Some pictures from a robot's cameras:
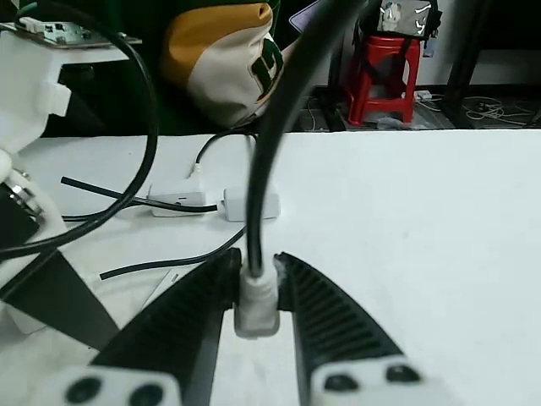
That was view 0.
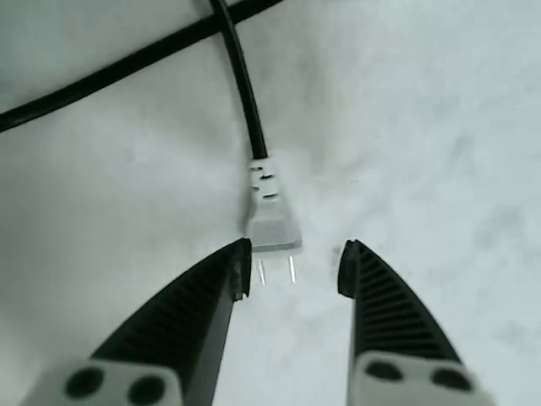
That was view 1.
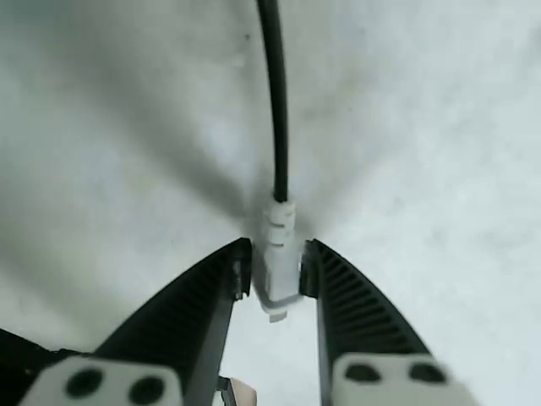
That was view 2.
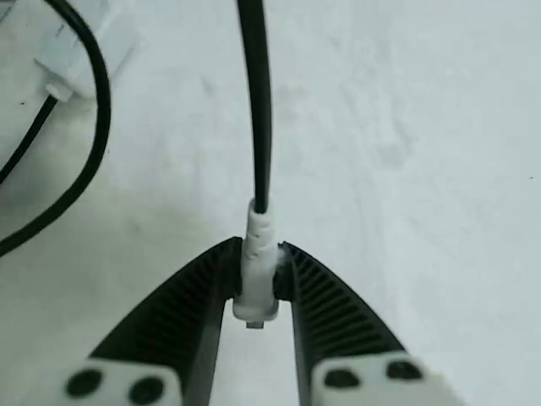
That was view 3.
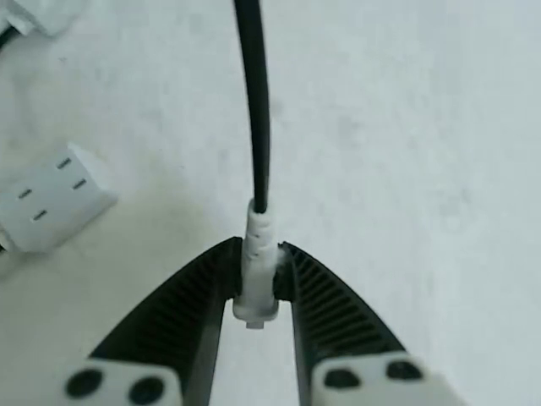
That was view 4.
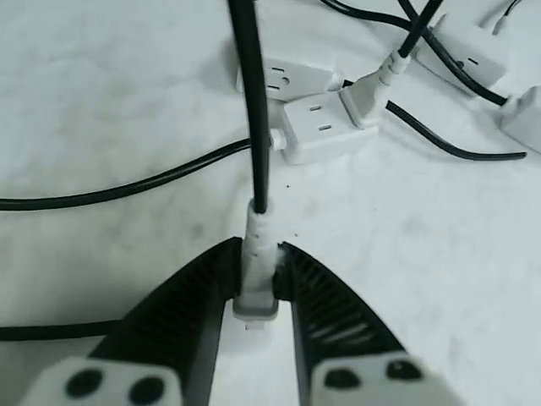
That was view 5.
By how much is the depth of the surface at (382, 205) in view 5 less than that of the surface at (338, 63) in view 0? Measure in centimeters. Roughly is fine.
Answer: 158 cm
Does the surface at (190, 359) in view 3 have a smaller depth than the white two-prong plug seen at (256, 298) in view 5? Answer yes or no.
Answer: yes
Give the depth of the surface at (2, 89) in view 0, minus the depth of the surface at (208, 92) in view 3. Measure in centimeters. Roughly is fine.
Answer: -6 cm
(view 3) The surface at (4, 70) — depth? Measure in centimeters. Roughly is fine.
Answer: 20 cm
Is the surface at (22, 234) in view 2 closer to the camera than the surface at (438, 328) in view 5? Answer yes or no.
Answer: yes
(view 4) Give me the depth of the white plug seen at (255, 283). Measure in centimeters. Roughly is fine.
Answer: 12 cm
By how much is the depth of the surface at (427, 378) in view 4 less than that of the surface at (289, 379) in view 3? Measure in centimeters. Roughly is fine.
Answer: 11 cm
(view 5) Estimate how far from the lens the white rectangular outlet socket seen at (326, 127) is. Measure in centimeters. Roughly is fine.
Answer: 20 cm
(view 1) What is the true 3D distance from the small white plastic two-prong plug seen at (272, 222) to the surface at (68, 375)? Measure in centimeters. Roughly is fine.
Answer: 9 cm
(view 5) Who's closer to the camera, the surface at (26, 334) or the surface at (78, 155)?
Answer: the surface at (26, 334)
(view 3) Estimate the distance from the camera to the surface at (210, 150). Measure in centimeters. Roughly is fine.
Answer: 20 cm
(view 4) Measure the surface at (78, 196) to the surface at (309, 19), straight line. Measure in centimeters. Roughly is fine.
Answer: 16 cm
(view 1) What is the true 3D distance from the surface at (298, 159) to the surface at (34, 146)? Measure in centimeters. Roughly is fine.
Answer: 10 cm
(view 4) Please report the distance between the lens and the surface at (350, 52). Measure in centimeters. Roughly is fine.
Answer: 21 cm
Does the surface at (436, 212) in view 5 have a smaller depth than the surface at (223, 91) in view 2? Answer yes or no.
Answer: no
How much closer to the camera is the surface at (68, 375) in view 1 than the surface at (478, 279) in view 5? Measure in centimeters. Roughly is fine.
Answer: 13 cm
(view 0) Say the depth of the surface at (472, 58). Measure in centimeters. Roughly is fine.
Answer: 172 cm
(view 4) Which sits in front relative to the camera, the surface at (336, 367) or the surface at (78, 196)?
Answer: the surface at (336, 367)
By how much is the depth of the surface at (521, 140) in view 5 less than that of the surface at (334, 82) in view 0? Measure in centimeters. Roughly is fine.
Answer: 163 cm
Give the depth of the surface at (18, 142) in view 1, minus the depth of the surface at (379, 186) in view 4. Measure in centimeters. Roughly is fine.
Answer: -6 cm
